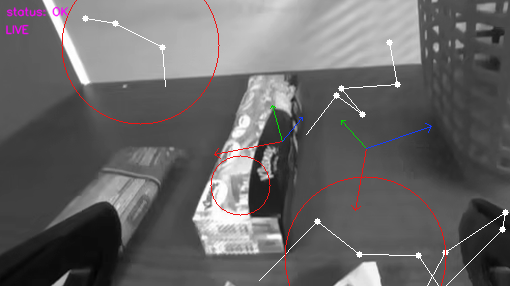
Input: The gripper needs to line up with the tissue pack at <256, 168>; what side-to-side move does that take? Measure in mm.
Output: 37 mm left
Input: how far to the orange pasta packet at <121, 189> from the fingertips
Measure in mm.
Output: approximately 309 mm
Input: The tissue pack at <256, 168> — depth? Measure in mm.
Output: approximately 306 mm
